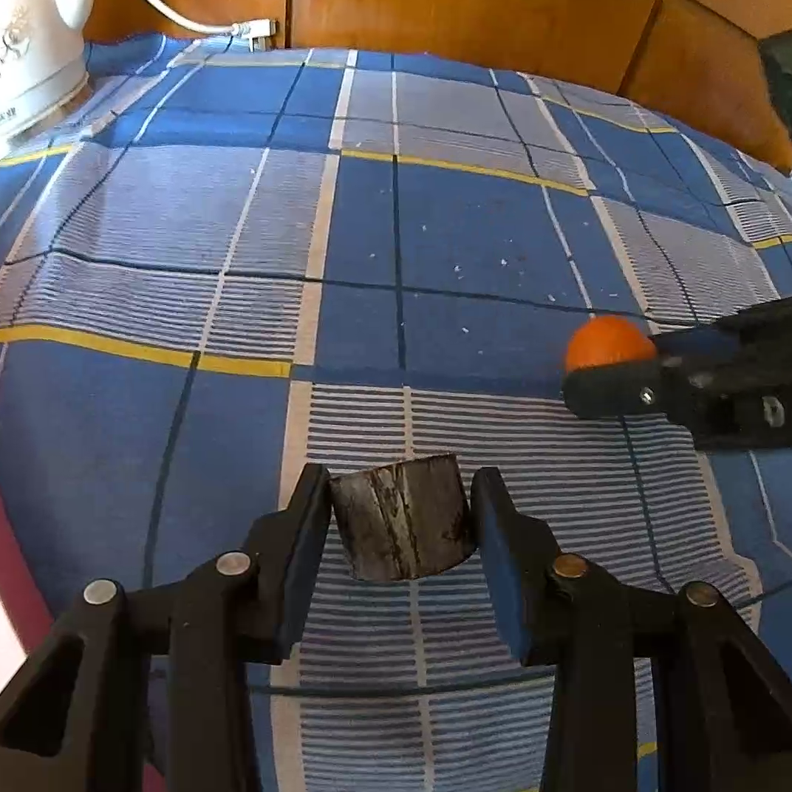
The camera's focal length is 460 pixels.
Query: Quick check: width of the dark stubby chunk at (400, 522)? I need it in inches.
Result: 1.3 inches.
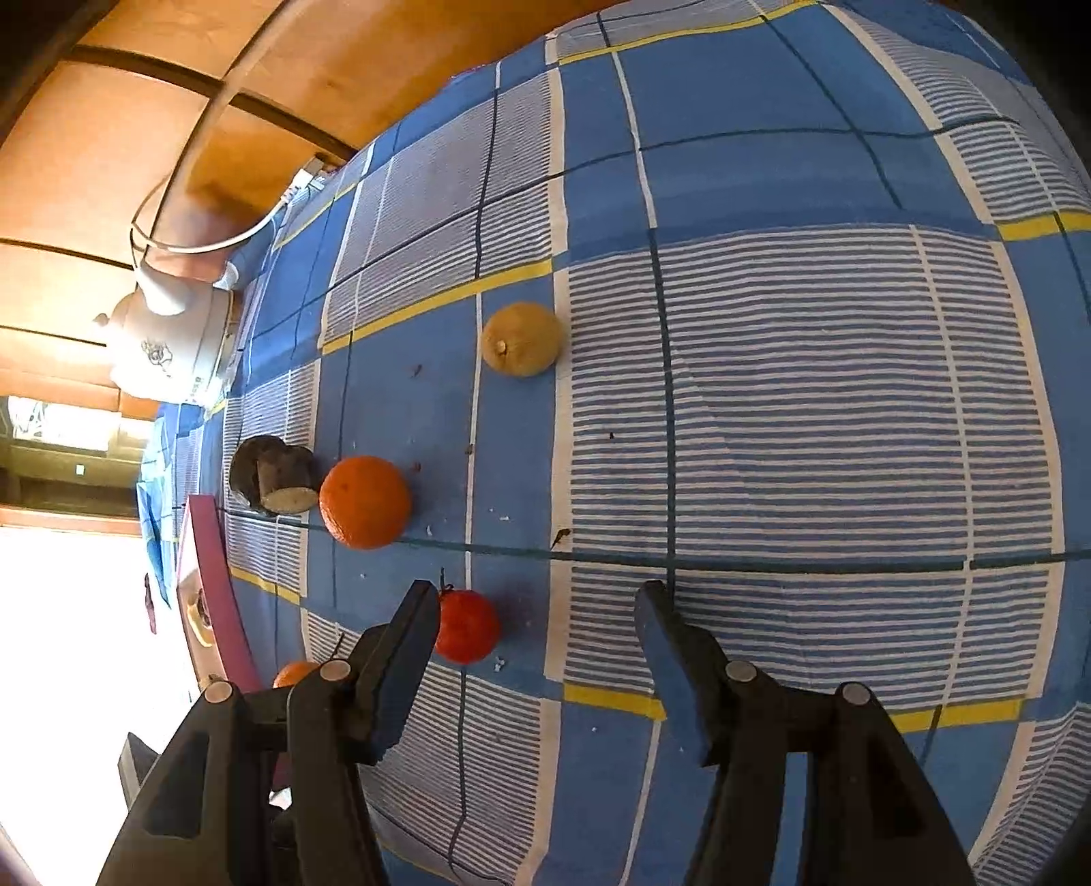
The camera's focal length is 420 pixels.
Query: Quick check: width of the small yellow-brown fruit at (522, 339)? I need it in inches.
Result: 1.1 inches.
